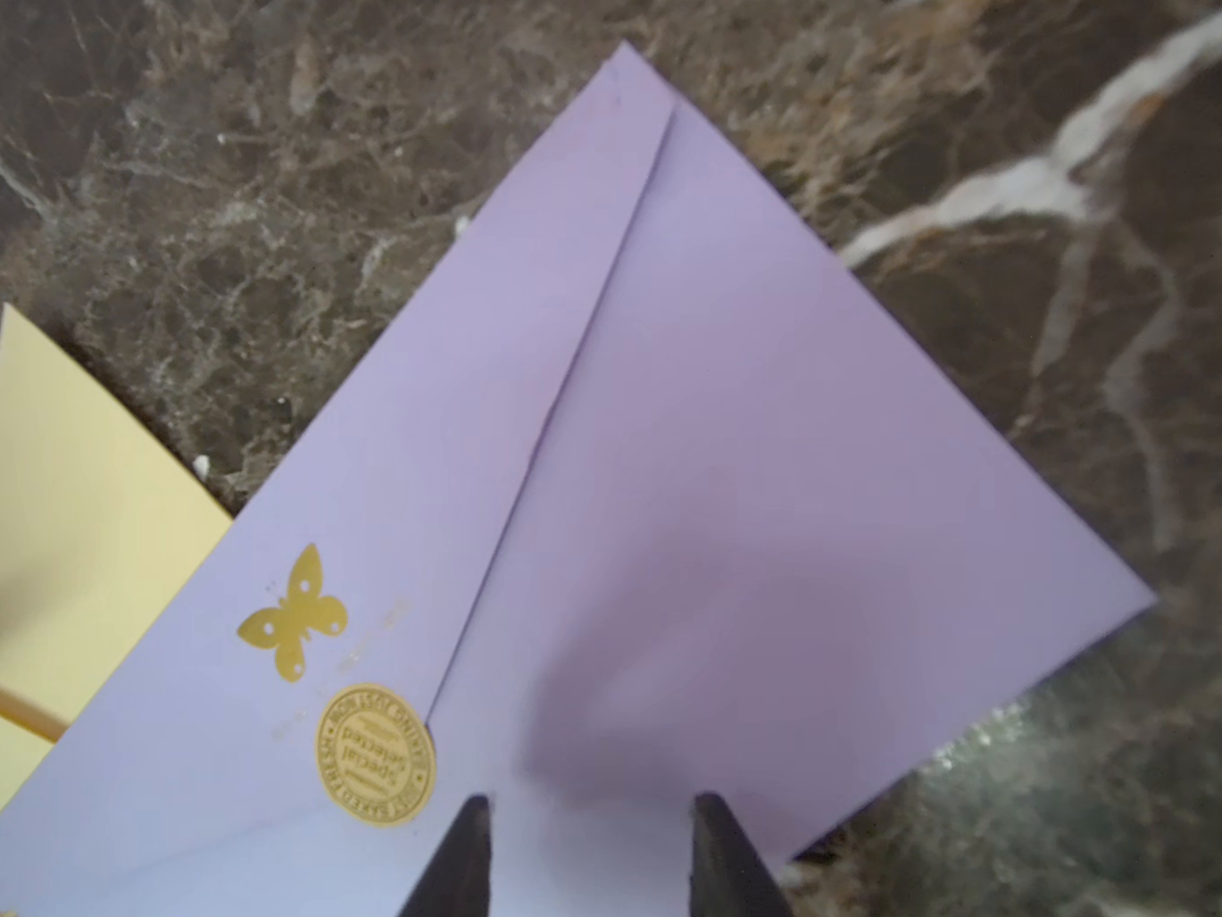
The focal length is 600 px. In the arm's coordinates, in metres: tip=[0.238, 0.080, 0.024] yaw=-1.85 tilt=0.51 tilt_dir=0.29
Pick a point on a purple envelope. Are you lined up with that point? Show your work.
Purple envelope: pixel (663, 471)
Spot straight below the gripper: (613, 789)
Gap right in the picture ≈ 0.010 m
Gap up in the picture ≈ 0.054 m
Picture right, in the arm's axes = (cos(yaw), sin(yaw)) = (cos(-1.85), sin(-1.85)) = (-0.276, -0.961)
Picture up, in the arm's axes = (-sin(yaw), cos(yaw)) = (0.961, -0.276)
Move = gap right × picture right + gap up × picture up = 0.010 × (-0.276, -0.961) + 0.054 × (0.961, -0.276) = (0.049, -0.025) m
New position = tip + move = (0.238, 0.080) + (0.049, -0.025) = (0.287, 0.055) m
Length of the move = √(0.049² + (-0.025)²) = 0.055 m
Lined up (within 0.02 m)? 0.055 ≥ 0.02, so no
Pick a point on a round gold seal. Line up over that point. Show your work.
Round gold seal: pixel (378, 753)
Spot straight below the gripper: (613, 789)
Gap right in the picture ≈ -0.047 m
Gap up in the picture ≈ 0.001 m
Picture right, in the arm's axes = (cos(yaw), sin(yaw)) = (cos(-1.85), sin(-1.85)) = (-0.276, -0.961)
Picture up, in the arm's axes = (-sin(yaw), cos(yaw)) = (0.961, -0.276)
Move = gap right × picture right + gap up × picture up = -0.047 × (-0.276, -0.961) + 0.001 × (0.961, -0.276) = (0.014, 0.045) m
New position = tip + move = (0.238, 0.080) + (0.014, 0.045) = (0.252, 0.125) m
Length of the move = √(0.014² + 0.045²) = 0.047 m
Lined up before the move (within 0.02 m)? 0.047 ≥ 0.02, so no
